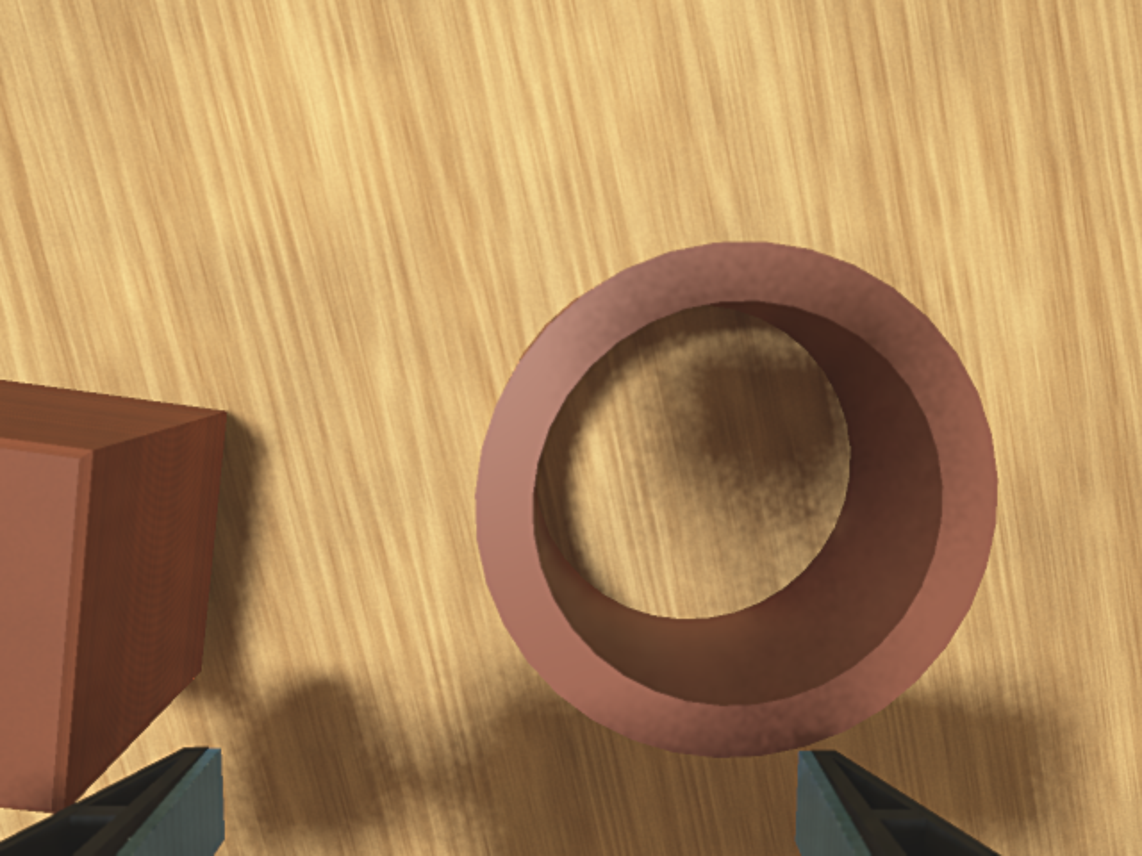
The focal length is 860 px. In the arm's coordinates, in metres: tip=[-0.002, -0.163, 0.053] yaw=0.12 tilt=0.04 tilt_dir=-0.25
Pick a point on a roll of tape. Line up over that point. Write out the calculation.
Roll of tape: at (844, 596)
Going straight down, the gripper lands at: (518, 669)
Offset right in the image ≈ 0.071 m
Offset up in the image ≈ 0.026 m
Image right, in the arm's axes = (cos(yaw), sin(yaw)) = (cos(0.12), sin(0.12)) = (0.993, 0.120)
Image up, in the arm's axes = (-sin(yaw), cos(yaw)) = (-0.120, 0.993)
Move = offset right × image right + offset up × image up = 0.071 × (0.993, 0.120) + 0.026 × (-0.120, 0.993) = (0.067, 0.034) m
Goal = tip + move = (-0.002, -0.163) + (0.067, 0.034) = (0.065, -0.129) m
Distance to move = √(0.067² + 0.034²) = 0.075 m
Lined up to begin with (within 0.02 m)? 0.075 ≥ 0.02, so no
